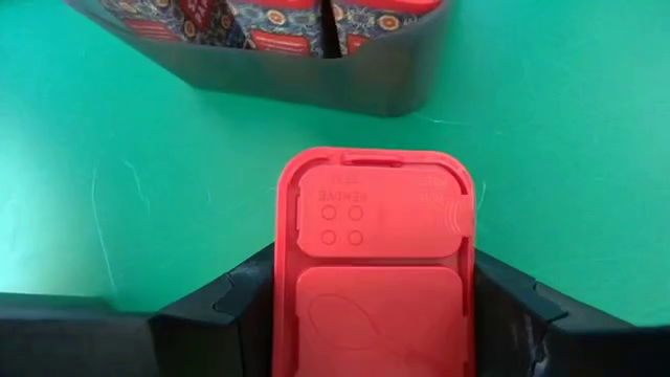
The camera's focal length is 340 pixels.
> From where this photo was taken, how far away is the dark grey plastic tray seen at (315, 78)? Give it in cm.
17.6cm.
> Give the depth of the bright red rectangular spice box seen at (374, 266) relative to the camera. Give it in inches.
3.0in.
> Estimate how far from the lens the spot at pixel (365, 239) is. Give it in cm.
7.6cm.
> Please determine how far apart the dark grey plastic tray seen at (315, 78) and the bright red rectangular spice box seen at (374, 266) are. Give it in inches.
5.0in.
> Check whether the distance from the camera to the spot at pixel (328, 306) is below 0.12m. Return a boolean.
True
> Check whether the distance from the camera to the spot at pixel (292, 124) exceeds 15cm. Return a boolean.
True
